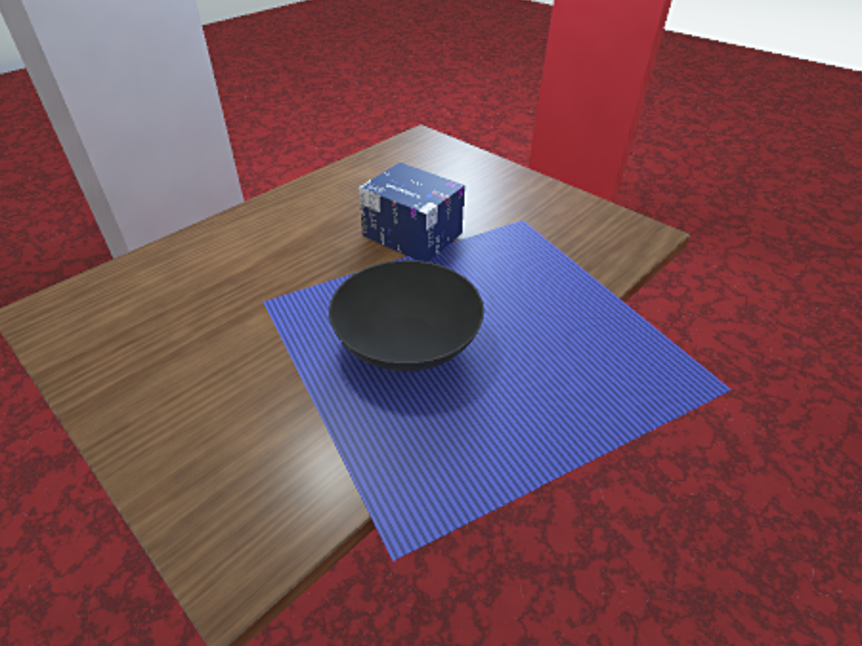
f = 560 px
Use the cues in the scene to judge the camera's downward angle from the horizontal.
43 degrees
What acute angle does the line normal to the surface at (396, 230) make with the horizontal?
0 degrees
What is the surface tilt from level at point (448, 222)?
90 degrees
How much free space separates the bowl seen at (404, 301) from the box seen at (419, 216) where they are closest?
69mm
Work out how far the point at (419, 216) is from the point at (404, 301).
130mm
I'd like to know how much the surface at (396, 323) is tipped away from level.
2 degrees
